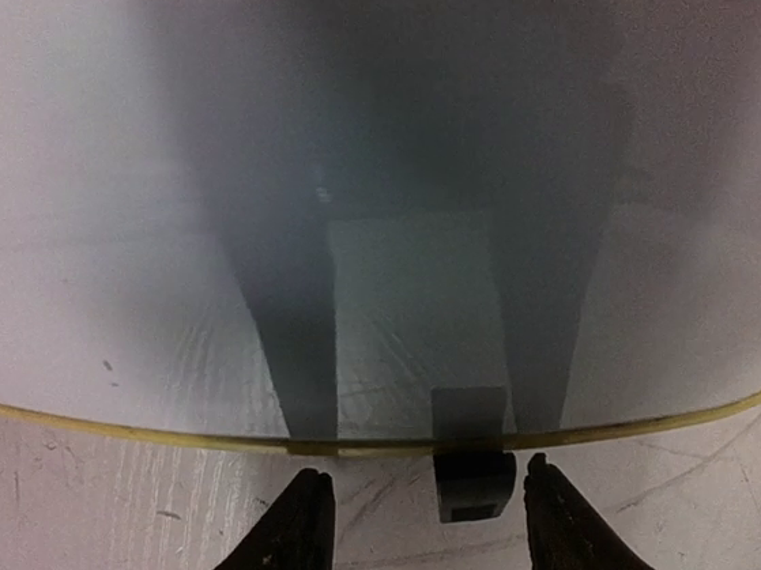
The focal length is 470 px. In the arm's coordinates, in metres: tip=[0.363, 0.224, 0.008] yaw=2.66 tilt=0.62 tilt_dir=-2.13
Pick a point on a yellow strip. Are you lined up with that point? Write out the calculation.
Yellow strip: at (519, 441)
Going straight down, the gripper lands at: (435, 490)
Gap right in the picture ≈ 0.022 m
Gap up in the picture ≈ 0.007 m
Picture right, in the arm's axes = (cos(yaw), sin(yaw)) = (cos(2.66), sin(2.66)) = (-0.886, 0.463)
Picture up, in the arm's axes = (-sin(yaw), cos(yaw)) = (-0.463, -0.886)
Move = gap right * picture right + gap up * picture up = 0.022 * (-0.886, 0.463) + 0.007 * (-0.463, -0.886) = (-0.023, 0.004) m
Goal = tip + move = (0.363, 0.224) + (-0.023, 0.004) = (0.340, 0.228) m
Length of the move = sqrt((-0.023)^2 + 0.004^2) = 0.023 m
Lined up (within 0.02 m)? 0.023 >= 0.02, so no
